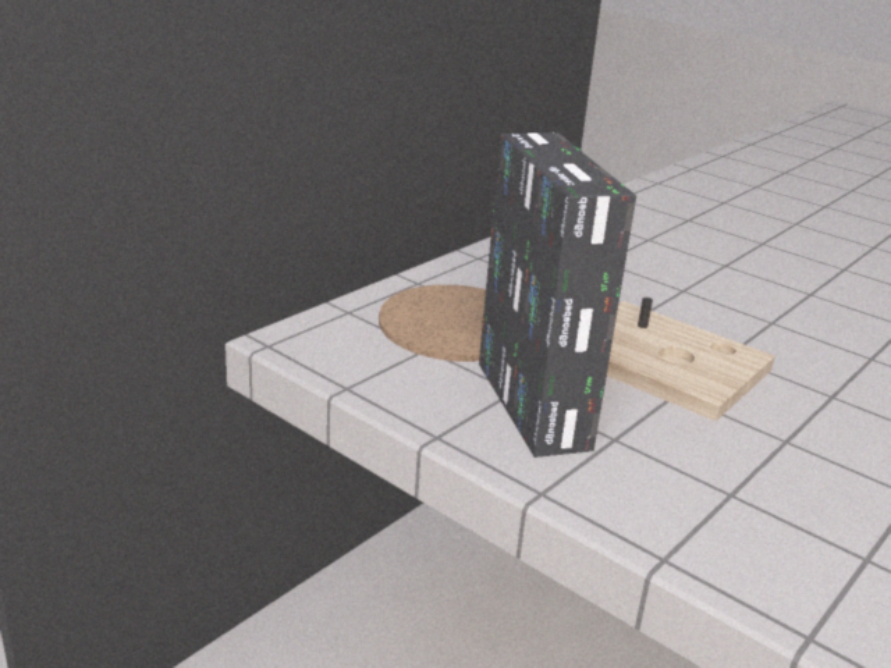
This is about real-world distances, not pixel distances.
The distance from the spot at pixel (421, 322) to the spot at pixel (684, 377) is 5.8 in.
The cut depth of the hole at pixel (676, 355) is 0.2 in.
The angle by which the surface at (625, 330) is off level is 0 degrees.
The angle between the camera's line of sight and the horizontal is 28 degrees.
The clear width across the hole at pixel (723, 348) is 0.5 in.
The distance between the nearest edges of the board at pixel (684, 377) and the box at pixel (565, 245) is 0.7 in.
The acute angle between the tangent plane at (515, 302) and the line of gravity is 0 degrees.
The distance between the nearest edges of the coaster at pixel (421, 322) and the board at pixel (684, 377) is 0.7 in.
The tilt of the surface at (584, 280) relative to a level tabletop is 90 degrees.
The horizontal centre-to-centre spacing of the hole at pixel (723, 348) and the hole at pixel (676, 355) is 1.2 in.
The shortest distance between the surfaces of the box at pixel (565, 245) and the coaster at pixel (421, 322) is 0.2 in.
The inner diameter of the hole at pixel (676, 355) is 0.8 in.
